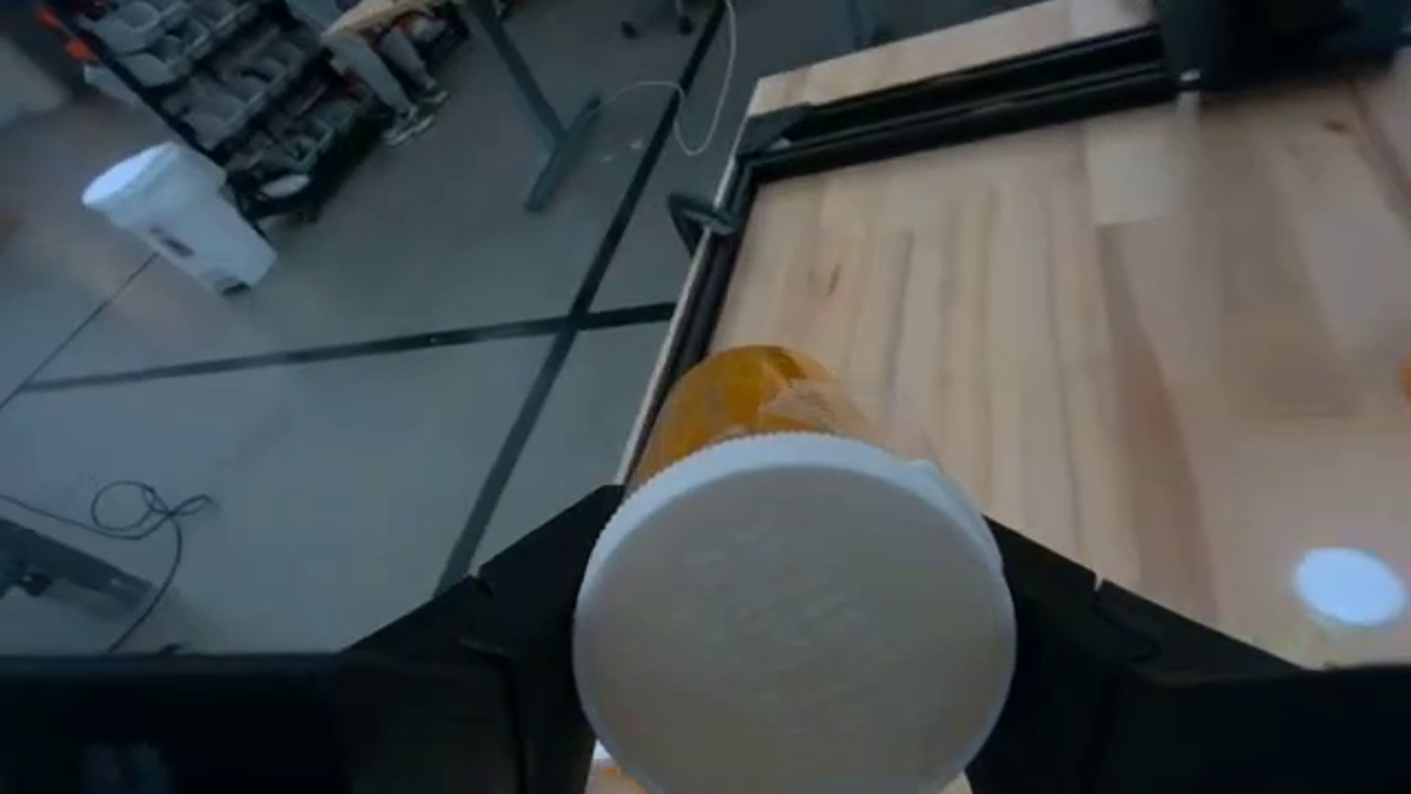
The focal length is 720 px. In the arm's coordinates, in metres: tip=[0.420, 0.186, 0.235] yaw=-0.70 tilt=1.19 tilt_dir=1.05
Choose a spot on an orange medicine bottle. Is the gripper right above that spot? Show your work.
Orange medicine bottle: pixel (777, 550)
Spot straight below the gripper: (777, 527)
Error right in the image ≈ 0.010 m
Error up in the image ≈ -0.026 m
Image right, in the arm's axes = (cos(yaw), sin(yaw)) = (cos(-0.70), sin(-0.70)) = (0.765, -0.644)
Image up, in the arm's axes = (-sin(yaw), cos(yaw)) = (0.644, 0.765)
Move = error right · image right + error up · image up = 0.010 · (0.765, -0.644) + (-0.026) · (0.644, 0.765) = (-0.009, -0.026) m
Target = tip + move = (0.420, 0.186) + (-0.009, -0.026) = (0.411, 0.160) m
Length of the move = √((-0.009)² + (-0.026)²) = 0.028 m
Lined up (within 0.02 m)? 0.028 ≥ 0.02, so no
